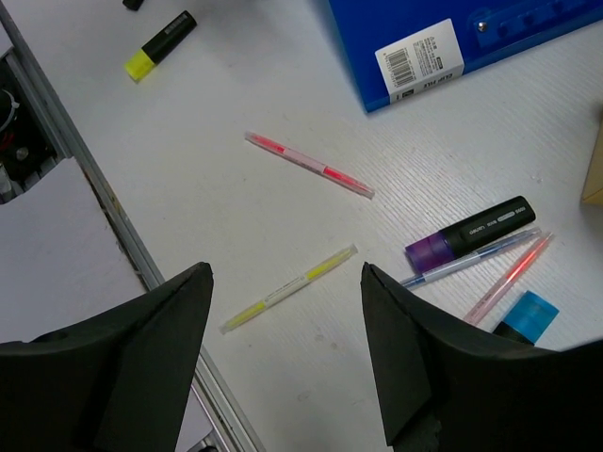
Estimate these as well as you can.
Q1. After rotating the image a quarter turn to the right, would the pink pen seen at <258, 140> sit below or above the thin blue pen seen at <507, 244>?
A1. above

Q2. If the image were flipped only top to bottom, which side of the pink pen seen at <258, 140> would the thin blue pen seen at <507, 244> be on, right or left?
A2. right

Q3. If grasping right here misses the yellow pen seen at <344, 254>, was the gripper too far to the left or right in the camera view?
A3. left

